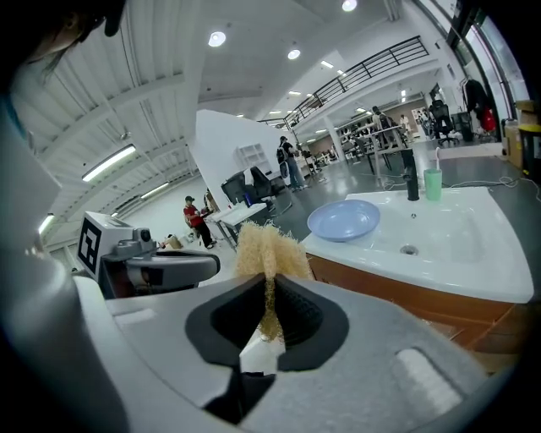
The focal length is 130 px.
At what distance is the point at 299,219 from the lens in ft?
5.903

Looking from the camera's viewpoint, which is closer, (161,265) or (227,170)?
(161,265)

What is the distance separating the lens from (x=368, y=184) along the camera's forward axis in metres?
1.713

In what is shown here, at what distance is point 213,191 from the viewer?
8.941 ft

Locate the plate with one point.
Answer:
(344,220)

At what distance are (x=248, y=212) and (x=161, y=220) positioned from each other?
4.848 meters

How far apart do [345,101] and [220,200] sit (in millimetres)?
5439

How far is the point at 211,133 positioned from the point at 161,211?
3.599m

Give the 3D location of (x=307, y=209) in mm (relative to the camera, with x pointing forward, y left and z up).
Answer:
(2006, -607, 45)

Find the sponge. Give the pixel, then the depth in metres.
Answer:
[269,254], 0.113 metres

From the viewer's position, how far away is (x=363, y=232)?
30.5 cm

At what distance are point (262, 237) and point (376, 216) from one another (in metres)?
0.384

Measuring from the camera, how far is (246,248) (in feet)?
0.399

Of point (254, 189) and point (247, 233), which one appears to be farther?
point (254, 189)

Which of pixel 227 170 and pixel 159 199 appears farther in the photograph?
pixel 159 199

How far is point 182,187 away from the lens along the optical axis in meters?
4.450

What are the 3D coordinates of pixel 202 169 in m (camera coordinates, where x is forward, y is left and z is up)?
(2.594, 1.495, 0.950)

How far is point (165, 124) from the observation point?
1.728 meters

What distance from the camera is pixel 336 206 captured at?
0.484 metres
